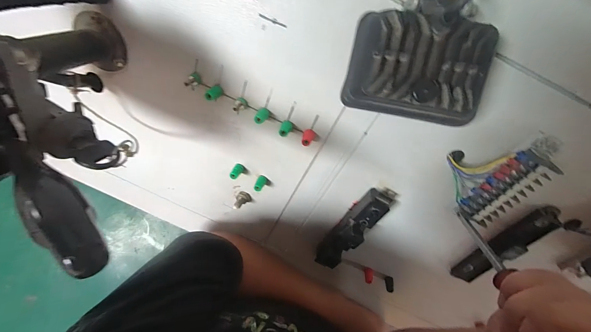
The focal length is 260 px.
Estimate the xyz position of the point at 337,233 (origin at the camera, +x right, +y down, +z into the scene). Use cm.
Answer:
(5.6, 9.1, 35.1)

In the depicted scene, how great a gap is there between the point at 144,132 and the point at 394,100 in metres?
0.321

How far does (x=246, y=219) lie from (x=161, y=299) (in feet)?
0.598

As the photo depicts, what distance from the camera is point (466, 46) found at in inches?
7.25

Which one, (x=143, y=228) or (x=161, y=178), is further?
(x=143, y=228)

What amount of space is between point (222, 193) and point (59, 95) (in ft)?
0.721

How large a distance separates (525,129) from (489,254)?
0.404 feet

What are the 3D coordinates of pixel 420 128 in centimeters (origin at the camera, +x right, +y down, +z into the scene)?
(13.6, -4.1, 28.5)

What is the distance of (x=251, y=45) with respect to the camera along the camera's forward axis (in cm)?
25.6

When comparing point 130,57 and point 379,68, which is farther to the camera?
point 130,57

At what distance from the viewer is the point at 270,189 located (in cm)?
35.6

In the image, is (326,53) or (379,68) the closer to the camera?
(379,68)

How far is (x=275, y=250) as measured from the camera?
1.374 feet

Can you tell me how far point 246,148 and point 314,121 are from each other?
0.311 feet

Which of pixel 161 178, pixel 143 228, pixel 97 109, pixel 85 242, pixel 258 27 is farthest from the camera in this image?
pixel 143 228

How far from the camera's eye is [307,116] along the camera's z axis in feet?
0.937

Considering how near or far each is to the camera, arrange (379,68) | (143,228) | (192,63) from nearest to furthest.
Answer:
(379,68)
(192,63)
(143,228)

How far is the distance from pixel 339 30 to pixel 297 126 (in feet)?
0.344

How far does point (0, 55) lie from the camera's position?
0.494ft

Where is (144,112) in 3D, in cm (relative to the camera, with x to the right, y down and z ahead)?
(-19.6, -6.9, 33.7)

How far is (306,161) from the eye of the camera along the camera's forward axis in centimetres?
32.0

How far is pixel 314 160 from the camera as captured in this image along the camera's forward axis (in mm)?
316

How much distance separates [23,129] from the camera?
0.561 feet
